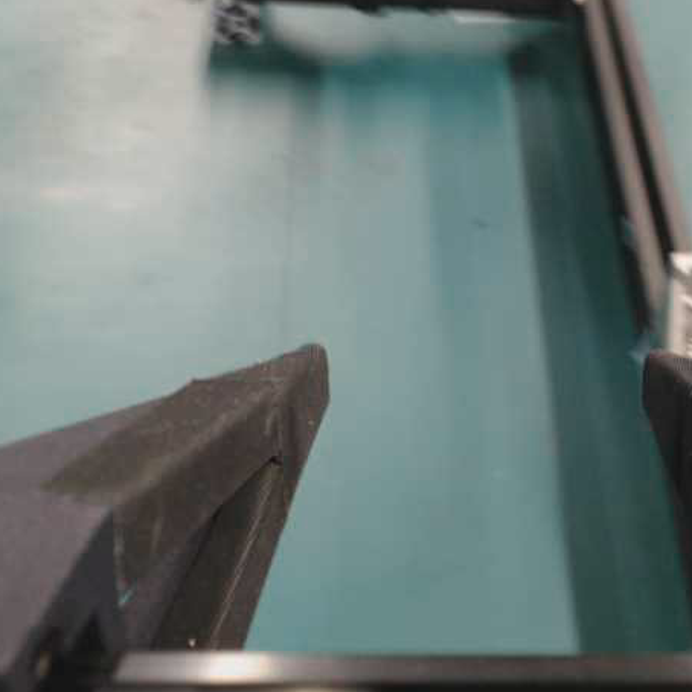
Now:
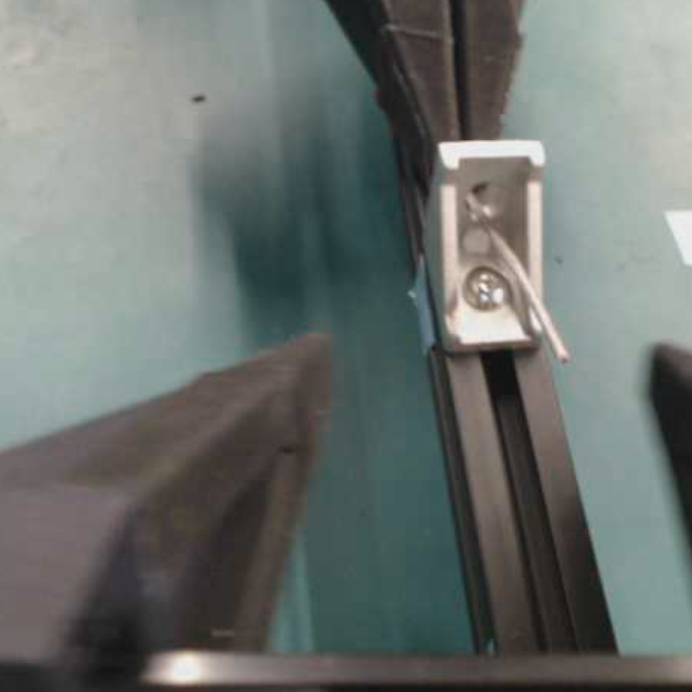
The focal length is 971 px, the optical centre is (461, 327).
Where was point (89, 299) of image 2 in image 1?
[415, 351]
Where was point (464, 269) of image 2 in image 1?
[681, 338]
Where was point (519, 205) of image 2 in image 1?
out of view
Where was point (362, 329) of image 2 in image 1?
[596, 381]
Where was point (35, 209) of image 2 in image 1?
[376, 290]
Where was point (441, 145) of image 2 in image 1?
[672, 255]
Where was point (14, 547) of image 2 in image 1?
on the gripper
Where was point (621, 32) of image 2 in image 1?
out of view
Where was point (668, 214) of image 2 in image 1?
out of view
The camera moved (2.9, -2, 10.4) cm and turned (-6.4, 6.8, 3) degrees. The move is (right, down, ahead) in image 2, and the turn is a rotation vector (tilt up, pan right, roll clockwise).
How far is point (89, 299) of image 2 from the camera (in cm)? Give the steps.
Match in image 1: (415, 351)
Lens distortion: small
Corrected for the turn = (415, 351) rotated by (6.4, -6.8, -3) degrees = (296, 247)
Shift in x = 296 - 89 = 207 px
Pixels from centre = 296 - 461 = -165 px
Depth = (focal length × move right - pixels from centre × move ahead) / shift = (971 × 2.9 - (-165) × 10.4) / 207 = (2815.9 - (-1716)) / 207 = 4531.9 / 207 = 21.9 cm
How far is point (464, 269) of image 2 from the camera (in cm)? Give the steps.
Match in image 1: (681, 338)
Lens distortion: small
Corrected for the turn = (681, 338) rotated by (6.4, -6.8, -3) degrees = (561, 222)
Shift in x = 561 - 464 = 97 px
Pixels from centre = 561 - 461 = 100 px
Depth = (focal length × move right - pixels from centre × move ahead) / shift = (971 × 2.9 - 100 × 10.4) / 97 = (2815.9 - 1040) / 97 = 1775.9 / 97 = 18.3 cm
